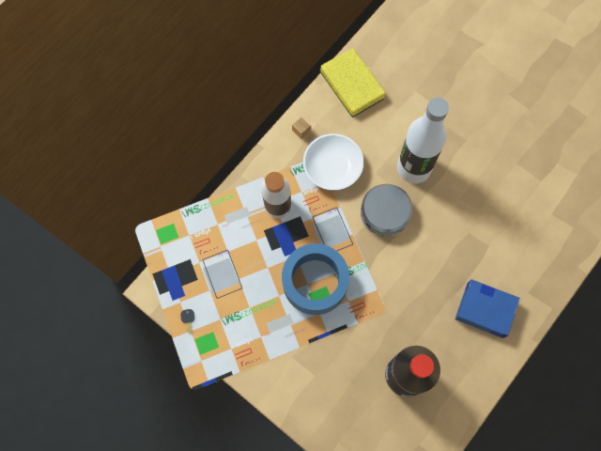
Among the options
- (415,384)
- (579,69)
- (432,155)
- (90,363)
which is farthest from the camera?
(90,363)

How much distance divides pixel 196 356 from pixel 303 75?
140.4 centimetres

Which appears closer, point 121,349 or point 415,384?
point 415,384

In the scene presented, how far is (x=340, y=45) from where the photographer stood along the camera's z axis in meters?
2.330

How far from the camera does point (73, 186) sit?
1516 mm

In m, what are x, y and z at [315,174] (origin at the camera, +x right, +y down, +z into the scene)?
(0.027, -0.088, 1.174)

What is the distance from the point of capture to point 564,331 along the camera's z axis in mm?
2039

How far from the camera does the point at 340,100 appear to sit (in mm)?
1217

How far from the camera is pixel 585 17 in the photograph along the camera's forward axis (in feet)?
4.149

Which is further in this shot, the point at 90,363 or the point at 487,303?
the point at 90,363

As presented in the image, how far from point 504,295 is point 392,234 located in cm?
20.4

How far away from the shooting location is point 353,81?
120.6 centimetres

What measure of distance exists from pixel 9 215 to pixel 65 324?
1.337 feet

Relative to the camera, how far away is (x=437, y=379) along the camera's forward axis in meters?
0.961

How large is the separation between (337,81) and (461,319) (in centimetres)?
46.4

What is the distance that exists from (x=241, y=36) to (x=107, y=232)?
62.4 centimetres

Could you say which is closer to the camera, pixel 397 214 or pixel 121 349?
pixel 397 214

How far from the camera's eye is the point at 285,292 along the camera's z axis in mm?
1094

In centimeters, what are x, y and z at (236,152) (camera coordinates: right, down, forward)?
(-21.0, -23.7, 222.1)

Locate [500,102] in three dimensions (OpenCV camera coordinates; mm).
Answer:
(358, -219, 1217)

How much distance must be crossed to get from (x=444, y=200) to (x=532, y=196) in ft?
0.496

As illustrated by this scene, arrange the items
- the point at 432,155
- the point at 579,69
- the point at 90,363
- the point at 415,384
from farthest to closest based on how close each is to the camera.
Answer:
1. the point at 90,363
2. the point at 579,69
3. the point at 432,155
4. the point at 415,384

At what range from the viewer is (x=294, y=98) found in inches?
89.56
